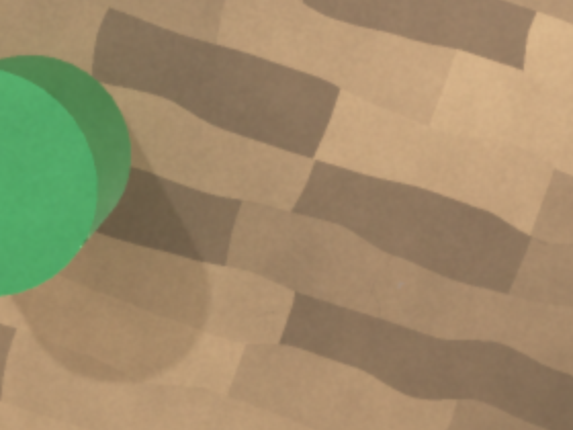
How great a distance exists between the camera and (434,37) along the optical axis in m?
0.189

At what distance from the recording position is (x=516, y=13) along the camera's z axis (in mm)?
188

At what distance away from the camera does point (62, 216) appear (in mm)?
159

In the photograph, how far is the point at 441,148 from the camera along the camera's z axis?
193 mm

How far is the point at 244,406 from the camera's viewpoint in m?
0.203

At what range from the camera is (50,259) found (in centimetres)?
16.0

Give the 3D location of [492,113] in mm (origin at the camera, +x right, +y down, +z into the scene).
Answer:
(38, -18, 191)

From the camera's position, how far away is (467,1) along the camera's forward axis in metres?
0.188

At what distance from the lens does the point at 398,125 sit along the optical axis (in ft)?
0.630

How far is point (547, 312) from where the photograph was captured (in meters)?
0.199
